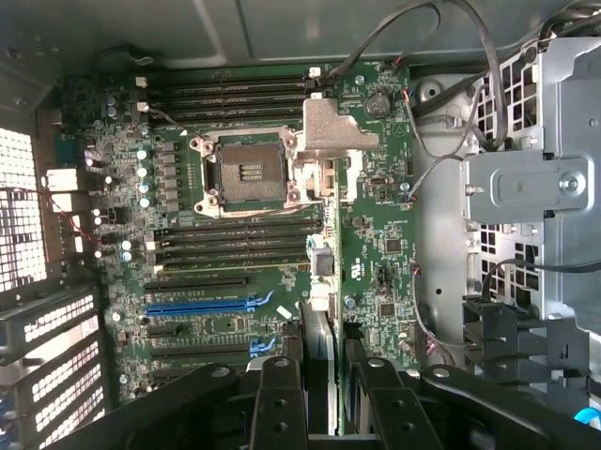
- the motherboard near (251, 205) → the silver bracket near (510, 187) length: 7.9in
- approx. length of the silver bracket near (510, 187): 3.4in
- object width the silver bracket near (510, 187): 1.9in
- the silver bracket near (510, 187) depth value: 9.8in
